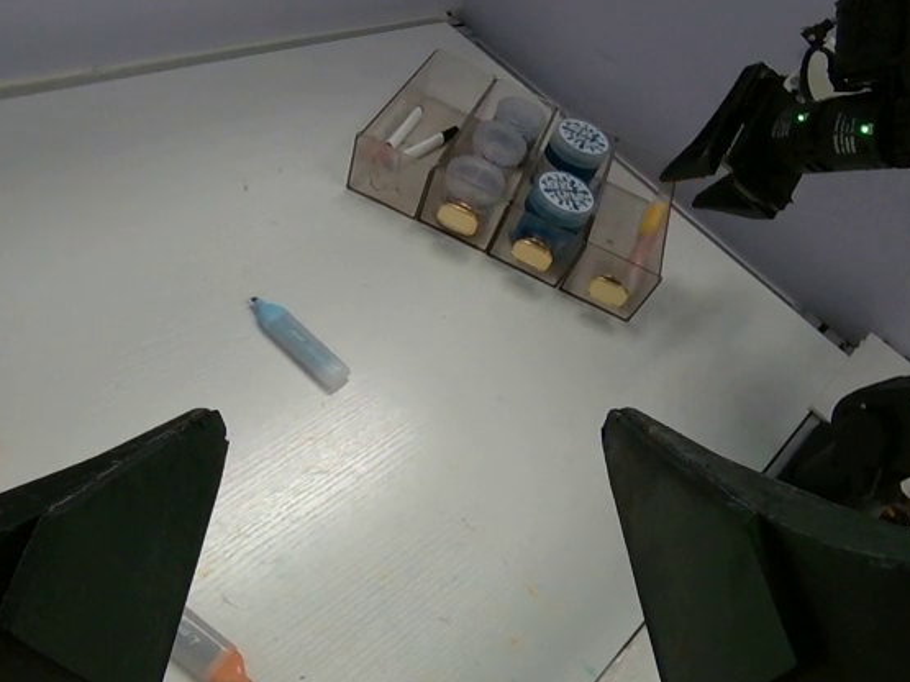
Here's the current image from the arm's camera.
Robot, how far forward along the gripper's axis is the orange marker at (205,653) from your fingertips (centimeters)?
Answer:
Roughly 1.2 centimeters
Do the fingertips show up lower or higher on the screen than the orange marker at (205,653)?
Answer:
Higher
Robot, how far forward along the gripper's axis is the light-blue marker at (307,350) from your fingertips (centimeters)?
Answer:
Roughly 23.6 centimeters
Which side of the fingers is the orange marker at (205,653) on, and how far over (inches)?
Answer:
Left by 4.9 inches
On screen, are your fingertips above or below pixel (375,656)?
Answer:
Above
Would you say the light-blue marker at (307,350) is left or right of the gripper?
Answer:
Left
